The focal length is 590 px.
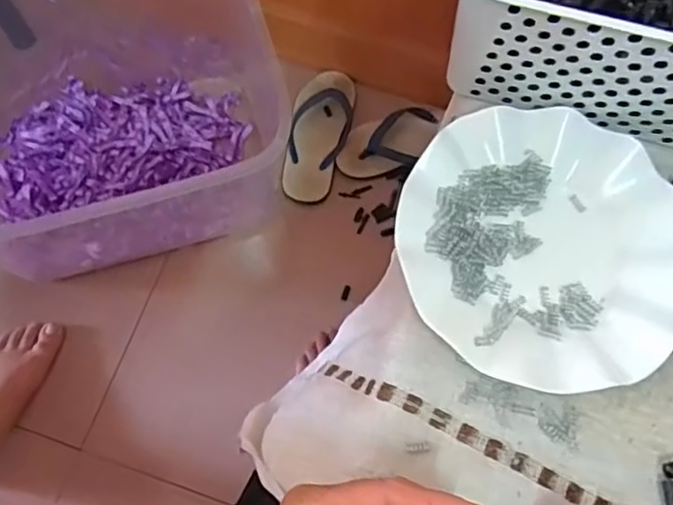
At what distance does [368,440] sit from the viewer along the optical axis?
34.9cm

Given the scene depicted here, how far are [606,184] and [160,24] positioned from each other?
858mm

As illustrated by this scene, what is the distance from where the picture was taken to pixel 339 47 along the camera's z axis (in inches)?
38.22

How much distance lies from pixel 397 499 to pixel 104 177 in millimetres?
715

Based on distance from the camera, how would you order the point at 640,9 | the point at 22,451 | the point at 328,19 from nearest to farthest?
the point at 640,9 → the point at 22,451 → the point at 328,19

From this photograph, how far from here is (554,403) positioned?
356 mm

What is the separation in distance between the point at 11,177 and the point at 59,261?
13.8 centimetres

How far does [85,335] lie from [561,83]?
0.736 meters

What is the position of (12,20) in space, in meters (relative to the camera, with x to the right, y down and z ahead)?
(-0.493, -0.353, 0.898)

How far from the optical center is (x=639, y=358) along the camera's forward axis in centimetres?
34.8

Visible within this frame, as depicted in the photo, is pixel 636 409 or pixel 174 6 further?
pixel 174 6

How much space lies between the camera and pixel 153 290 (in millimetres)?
879

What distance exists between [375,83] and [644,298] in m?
0.731

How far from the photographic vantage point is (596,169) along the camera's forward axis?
394 mm

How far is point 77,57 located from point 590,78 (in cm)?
85.2

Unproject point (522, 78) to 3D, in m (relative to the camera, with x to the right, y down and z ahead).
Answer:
(0.121, -0.113, 0.382)

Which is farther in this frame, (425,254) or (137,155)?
(137,155)

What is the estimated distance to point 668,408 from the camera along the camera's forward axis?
36.0cm

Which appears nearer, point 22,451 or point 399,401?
point 399,401

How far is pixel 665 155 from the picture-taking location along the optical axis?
40.7cm

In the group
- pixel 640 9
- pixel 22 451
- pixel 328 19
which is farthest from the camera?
pixel 328 19

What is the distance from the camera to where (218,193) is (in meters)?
0.898

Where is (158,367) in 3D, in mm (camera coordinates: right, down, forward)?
(-271, 175, 898)
